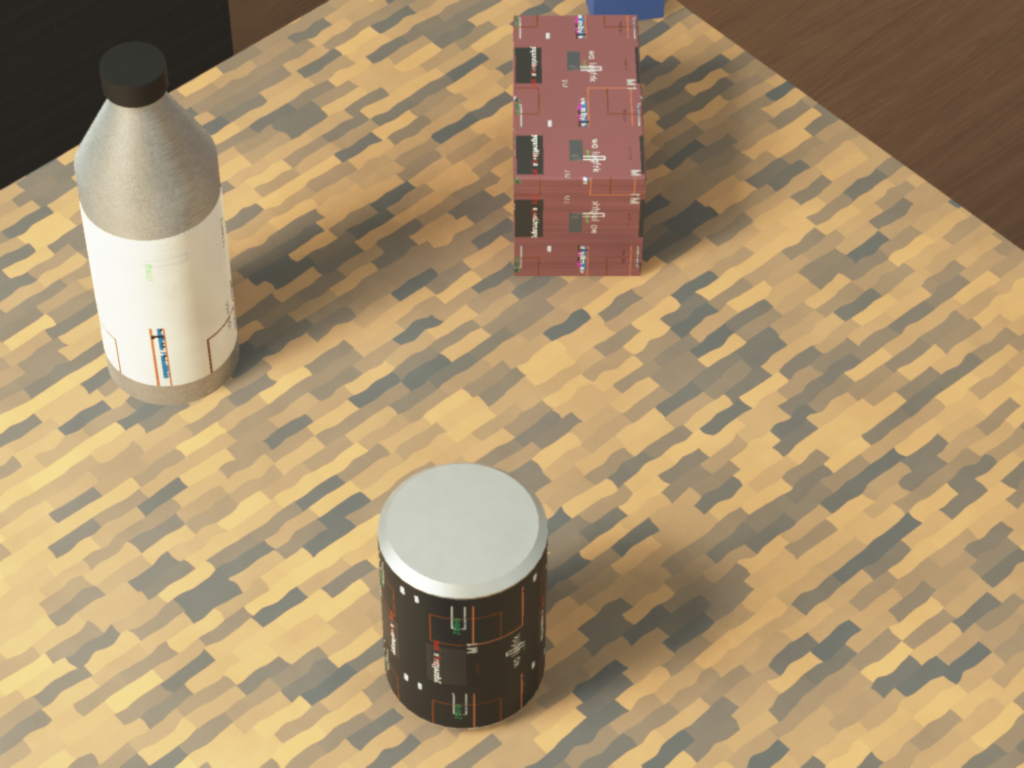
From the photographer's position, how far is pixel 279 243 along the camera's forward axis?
1.43m

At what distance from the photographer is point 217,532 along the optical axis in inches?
51.22

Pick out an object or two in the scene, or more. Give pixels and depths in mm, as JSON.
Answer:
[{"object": "can", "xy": [463, 594], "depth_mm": 1146}, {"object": "bottle", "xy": [156, 236], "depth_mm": 1259}]

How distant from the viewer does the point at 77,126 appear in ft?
6.53

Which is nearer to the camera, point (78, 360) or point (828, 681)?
point (828, 681)

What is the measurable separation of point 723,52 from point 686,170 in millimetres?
97

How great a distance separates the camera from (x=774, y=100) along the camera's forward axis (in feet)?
4.91

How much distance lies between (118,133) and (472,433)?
0.24 metres

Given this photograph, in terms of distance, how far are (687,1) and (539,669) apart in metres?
1.35

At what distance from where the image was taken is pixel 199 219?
1.27 meters

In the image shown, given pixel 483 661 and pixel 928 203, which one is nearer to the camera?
pixel 483 661

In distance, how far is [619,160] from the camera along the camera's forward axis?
1363 mm

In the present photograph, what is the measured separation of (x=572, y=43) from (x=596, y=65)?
21mm

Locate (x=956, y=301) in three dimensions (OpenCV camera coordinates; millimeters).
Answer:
(231, -43, 1400)

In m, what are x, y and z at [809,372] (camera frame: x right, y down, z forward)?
(0.151, -0.006, 1.368)

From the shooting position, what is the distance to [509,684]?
120.7 centimetres

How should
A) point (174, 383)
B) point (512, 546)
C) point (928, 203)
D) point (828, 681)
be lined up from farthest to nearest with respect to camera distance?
1. point (928, 203)
2. point (174, 383)
3. point (828, 681)
4. point (512, 546)

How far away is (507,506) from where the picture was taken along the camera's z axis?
3.849 ft
